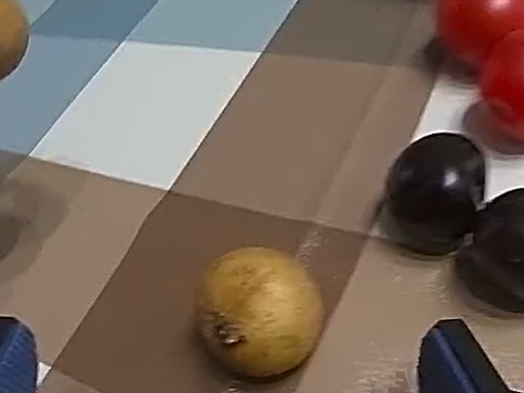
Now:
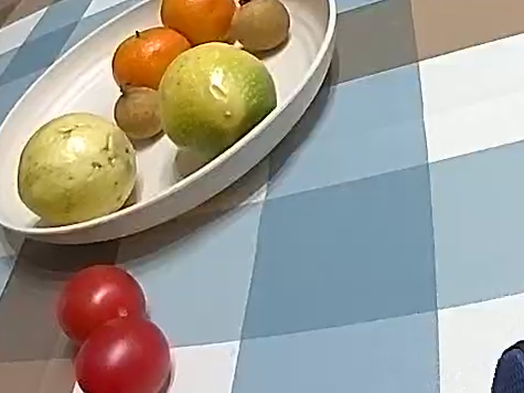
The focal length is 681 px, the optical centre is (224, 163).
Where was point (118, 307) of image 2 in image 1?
[523, 20]
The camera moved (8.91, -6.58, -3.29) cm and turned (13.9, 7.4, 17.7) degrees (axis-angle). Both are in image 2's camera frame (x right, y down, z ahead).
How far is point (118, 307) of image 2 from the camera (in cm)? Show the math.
In image 1: (523, 20)
Lens distortion: too large to triangulate
Depth ~ 22.7 cm
